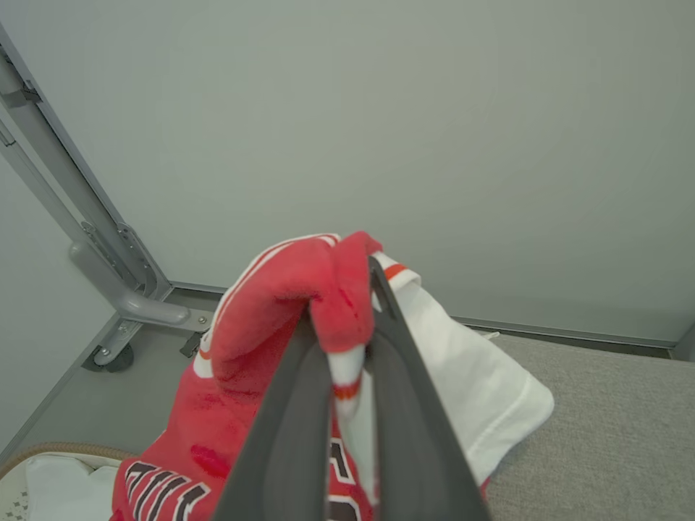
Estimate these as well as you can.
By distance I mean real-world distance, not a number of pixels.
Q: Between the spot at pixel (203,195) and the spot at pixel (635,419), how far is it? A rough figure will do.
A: 0.58 metres
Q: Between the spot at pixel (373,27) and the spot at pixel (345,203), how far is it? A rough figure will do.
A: 0.22 metres
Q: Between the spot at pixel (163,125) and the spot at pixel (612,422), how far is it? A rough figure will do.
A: 0.58 metres
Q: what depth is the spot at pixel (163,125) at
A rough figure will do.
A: 0.49 metres
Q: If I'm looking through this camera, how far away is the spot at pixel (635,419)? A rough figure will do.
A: 0.20 metres
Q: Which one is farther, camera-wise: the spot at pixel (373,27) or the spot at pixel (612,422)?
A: the spot at pixel (373,27)
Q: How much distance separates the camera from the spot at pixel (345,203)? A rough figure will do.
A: 0.50 metres
